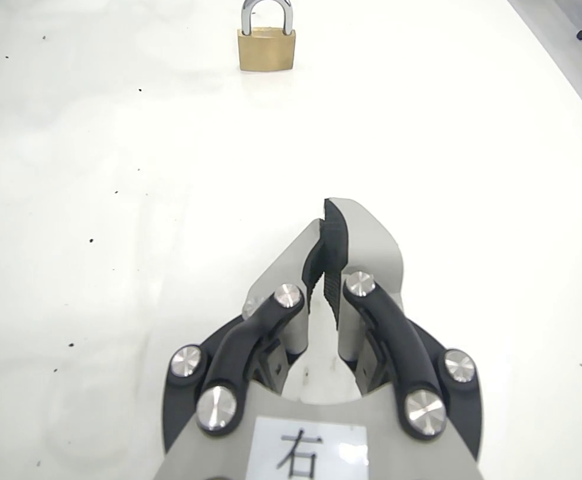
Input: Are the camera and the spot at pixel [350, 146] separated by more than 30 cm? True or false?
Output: false
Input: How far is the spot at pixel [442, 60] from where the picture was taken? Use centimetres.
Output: 25.5 cm
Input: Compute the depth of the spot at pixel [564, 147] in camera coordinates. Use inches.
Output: 9.5 in
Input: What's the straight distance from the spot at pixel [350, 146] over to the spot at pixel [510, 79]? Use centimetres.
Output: 21.1 cm
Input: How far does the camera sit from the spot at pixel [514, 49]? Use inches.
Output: 10.9 in
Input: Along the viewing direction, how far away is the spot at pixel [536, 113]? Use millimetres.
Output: 251 mm
